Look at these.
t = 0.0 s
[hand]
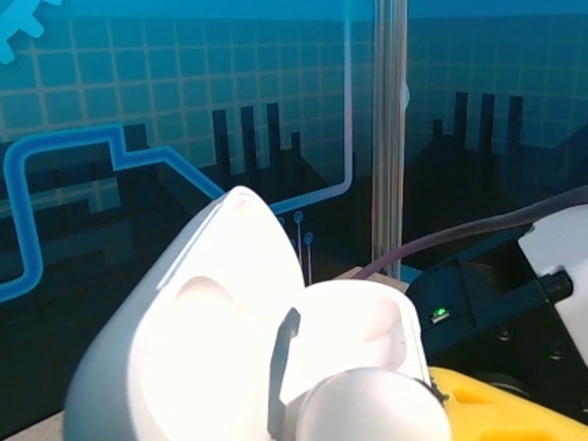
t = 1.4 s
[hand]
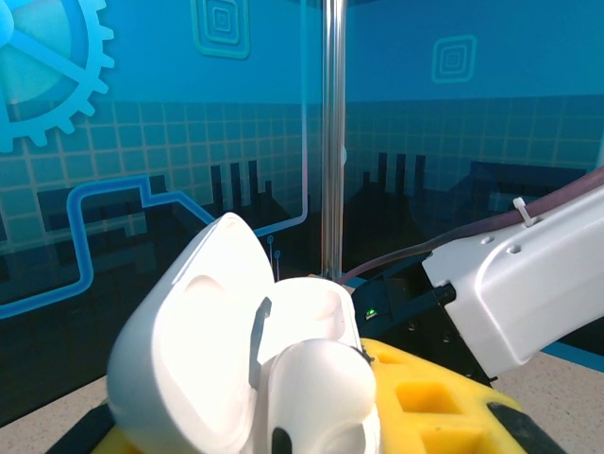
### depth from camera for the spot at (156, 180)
578 mm

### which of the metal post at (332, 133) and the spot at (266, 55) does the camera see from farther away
The metal post at (332, 133)

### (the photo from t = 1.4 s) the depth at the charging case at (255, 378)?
72 mm

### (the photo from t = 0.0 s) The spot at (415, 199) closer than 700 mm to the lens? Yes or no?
No

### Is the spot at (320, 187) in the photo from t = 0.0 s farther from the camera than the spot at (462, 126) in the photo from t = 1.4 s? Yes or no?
Yes

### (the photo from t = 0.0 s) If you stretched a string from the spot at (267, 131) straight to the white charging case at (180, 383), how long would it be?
674 mm

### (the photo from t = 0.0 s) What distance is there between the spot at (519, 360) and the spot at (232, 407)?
124 mm

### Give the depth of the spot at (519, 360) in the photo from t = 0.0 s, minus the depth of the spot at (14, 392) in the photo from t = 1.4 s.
-317 mm

